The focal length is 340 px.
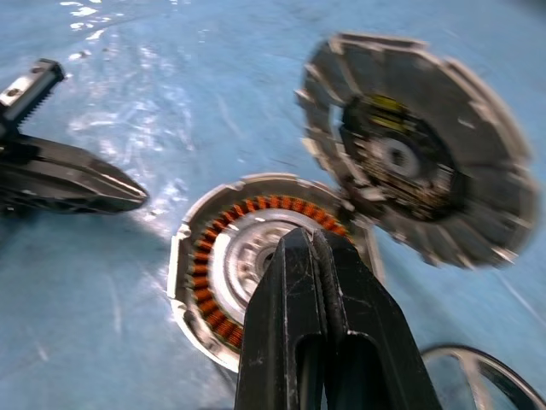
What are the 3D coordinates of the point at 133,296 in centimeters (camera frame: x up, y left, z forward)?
(-4.6, 7.0, 17.1)

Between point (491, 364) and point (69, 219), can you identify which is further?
point (69, 219)

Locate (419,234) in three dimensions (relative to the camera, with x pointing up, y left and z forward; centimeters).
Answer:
(-1.1, -6.0, 13.5)

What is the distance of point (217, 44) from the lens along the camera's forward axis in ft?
0.934

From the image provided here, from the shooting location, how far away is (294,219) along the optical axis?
16.8 centimetres

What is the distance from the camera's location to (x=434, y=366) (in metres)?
0.156

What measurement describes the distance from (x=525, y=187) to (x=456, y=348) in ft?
0.350

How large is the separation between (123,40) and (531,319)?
34.8 centimetres

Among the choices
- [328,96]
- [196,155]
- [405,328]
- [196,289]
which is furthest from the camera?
[196,155]

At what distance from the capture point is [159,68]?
0.878 ft

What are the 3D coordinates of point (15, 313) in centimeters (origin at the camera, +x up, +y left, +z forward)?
(-5.3, 12.7, 16.5)

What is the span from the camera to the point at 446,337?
0.537 ft

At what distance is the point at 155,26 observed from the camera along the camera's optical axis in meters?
0.298

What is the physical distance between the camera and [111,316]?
0.166 meters

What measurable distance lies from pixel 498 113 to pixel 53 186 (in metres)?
0.181

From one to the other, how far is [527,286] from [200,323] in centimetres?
17.0

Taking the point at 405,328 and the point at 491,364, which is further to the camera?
the point at 491,364

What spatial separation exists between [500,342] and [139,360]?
0.173 meters

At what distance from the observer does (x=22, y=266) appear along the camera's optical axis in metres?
0.178

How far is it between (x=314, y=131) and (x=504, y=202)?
0.249 ft

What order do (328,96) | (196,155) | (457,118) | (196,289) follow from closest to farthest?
(457,118)
(328,96)
(196,289)
(196,155)

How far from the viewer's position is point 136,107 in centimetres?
24.5

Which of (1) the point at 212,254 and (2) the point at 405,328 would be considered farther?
(1) the point at 212,254
